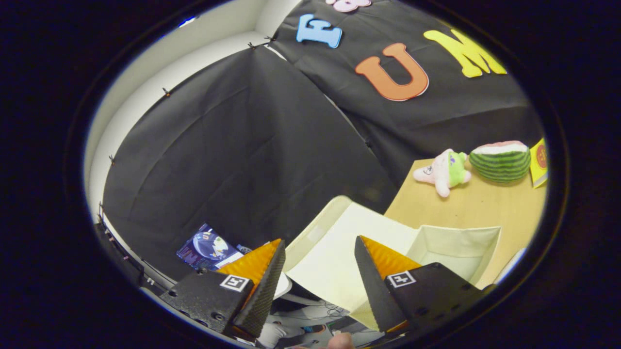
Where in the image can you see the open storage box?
[451,246]

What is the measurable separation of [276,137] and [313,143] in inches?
8.27

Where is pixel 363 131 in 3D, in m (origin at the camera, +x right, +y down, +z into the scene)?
(0.282, -0.350, 0.908)

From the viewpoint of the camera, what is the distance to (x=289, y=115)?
0.81 m

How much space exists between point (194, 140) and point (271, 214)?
681 mm

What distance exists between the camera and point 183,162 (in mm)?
650

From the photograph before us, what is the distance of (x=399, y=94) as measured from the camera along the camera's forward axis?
1.819ft

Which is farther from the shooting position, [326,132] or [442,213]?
[326,132]

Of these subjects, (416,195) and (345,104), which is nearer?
(416,195)

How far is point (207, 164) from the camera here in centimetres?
71.6

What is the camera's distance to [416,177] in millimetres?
624

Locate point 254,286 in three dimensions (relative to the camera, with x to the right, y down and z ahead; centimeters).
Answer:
(-3.8, 7.3, 6.9)

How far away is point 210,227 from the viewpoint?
60.9cm

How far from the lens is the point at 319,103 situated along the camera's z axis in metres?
0.82

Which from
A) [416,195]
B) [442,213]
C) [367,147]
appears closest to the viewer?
[442,213]

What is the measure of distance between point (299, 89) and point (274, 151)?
1.481ft

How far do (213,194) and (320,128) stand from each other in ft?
2.44

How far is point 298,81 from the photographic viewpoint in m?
0.77
